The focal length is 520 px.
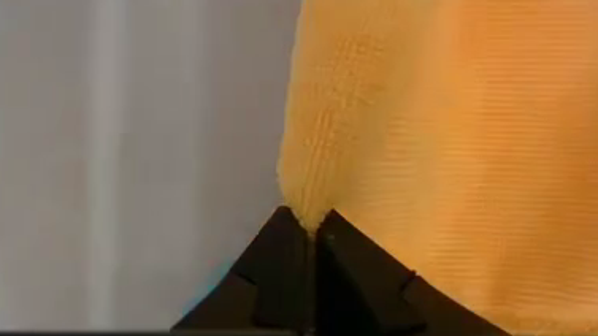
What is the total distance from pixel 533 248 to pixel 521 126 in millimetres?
39

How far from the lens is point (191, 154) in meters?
0.185

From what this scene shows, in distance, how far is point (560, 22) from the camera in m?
0.163

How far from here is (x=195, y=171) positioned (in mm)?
186

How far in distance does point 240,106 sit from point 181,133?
0.079 feet

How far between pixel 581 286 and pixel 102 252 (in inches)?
6.53

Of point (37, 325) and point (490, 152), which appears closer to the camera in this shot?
point (490, 152)

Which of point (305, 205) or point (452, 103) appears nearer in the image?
point (305, 205)

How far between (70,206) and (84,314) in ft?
0.139

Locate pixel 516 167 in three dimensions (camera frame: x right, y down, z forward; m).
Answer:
(0.068, 0.000, 0.167)

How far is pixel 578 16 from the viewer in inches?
6.39

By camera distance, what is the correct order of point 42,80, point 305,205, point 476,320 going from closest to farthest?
point 476,320 < point 305,205 < point 42,80

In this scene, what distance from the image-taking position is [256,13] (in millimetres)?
178

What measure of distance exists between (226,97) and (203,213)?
1.69 inches

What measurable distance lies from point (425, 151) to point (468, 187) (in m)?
0.021

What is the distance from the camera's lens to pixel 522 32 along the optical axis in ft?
0.539

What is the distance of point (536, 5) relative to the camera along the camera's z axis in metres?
0.163

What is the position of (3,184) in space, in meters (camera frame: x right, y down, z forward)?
(-0.117, 0.007, 0.195)

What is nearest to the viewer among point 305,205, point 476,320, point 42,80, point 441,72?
point 476,320

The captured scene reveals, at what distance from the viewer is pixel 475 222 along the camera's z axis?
168 mm

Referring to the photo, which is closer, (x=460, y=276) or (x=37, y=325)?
(x=460, y=276)

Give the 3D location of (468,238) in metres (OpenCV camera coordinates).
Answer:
(0.053, 0.022, 0.168)

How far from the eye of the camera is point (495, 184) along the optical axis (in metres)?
0.168
